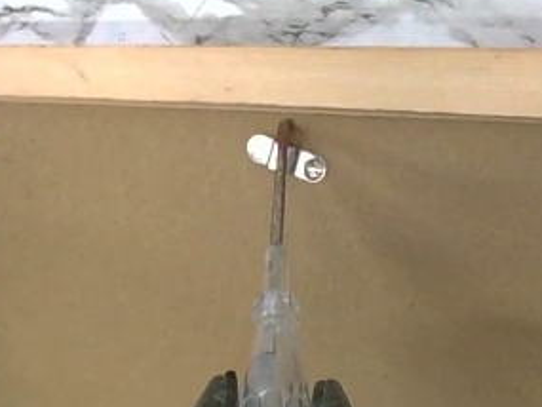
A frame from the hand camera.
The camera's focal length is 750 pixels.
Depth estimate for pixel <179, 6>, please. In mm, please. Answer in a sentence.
Pixel <179, 6> has a depth from the camera of 233mm.
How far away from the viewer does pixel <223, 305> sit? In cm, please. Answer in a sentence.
Pixel <223, 305> appears at a camera distance of 22.1cm.
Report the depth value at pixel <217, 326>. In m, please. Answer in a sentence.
In this image, the depth of pixel <217, 326> is roughly 0.223m.
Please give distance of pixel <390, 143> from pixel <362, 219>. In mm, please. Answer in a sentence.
Between pixel <390, 143> and pixel <362, 219>, the distance is 21mm.
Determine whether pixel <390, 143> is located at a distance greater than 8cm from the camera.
yes
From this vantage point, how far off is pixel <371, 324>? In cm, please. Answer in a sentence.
The z-distance from the camera to pixel <371, 324> is 20.0cm.
